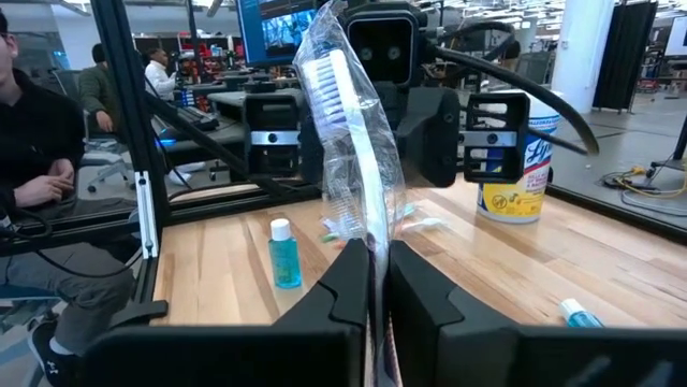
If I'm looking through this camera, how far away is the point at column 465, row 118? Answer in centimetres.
roughly 22.5 cm
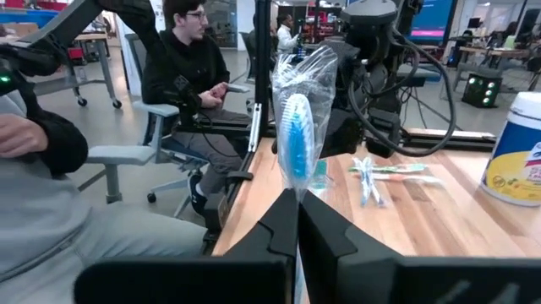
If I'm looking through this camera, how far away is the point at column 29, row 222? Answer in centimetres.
roughly 58.0 cm
